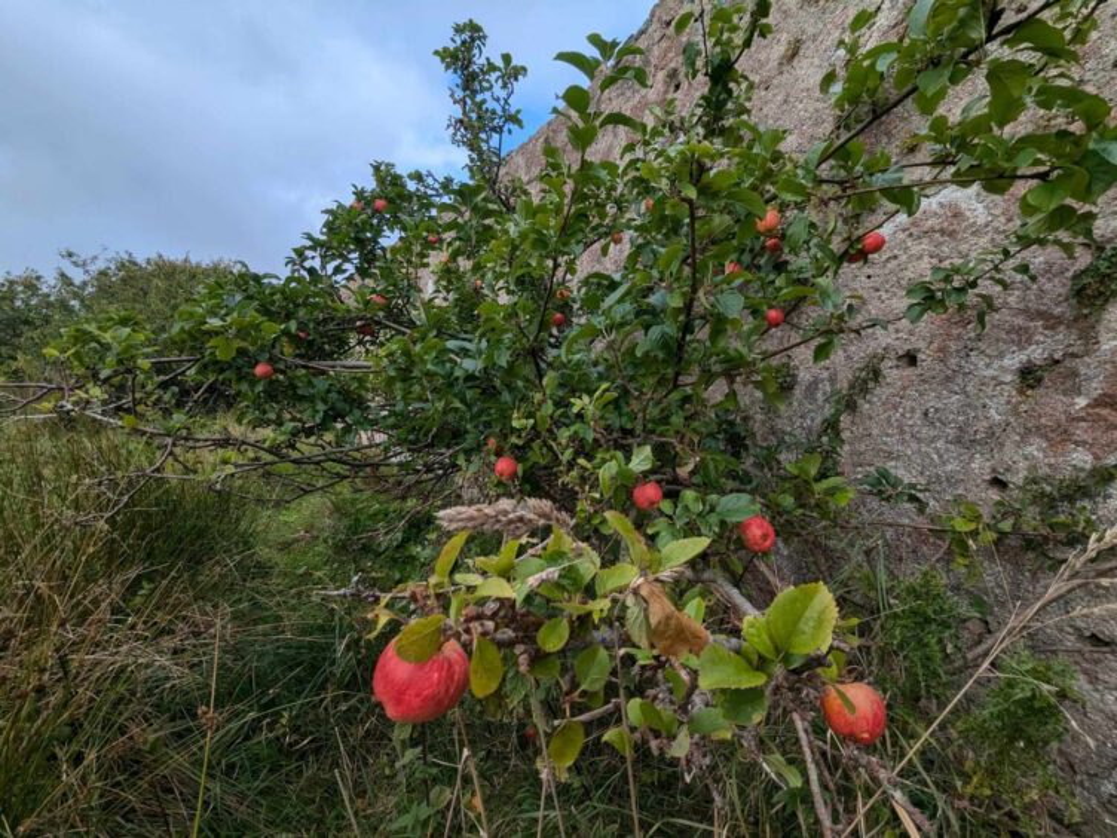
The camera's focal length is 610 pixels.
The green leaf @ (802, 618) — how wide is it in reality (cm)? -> 4.6
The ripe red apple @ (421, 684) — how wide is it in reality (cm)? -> 6.4
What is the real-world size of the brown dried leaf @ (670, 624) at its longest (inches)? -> 2.3
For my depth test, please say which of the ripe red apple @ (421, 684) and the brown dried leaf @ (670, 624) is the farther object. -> ripe red apple
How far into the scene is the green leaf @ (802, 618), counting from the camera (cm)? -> 39.4
